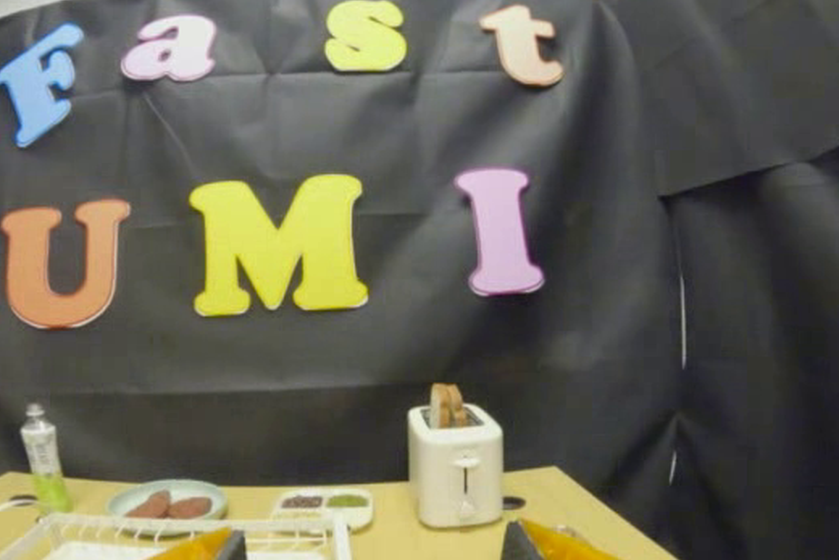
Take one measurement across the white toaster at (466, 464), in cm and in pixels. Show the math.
Actual size ~ 13.2 cm
Opposite edges: (409, 468), (503, 463)
Size in pixels = sqrt((503 - 409)**2 + (468 - 463)**2) = 94 px
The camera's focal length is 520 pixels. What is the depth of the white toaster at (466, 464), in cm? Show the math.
Depth = focal length * actual size / size in pixels = 520 * 13.2 / 94 = 73.0 cm
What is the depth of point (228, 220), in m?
0.966
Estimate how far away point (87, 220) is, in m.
0.931
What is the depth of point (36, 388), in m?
0.919
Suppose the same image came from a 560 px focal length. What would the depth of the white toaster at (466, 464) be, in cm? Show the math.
Depth = focal length * actual size / size in pixels = 560 * 13.2 / 94 = 78.6 cm
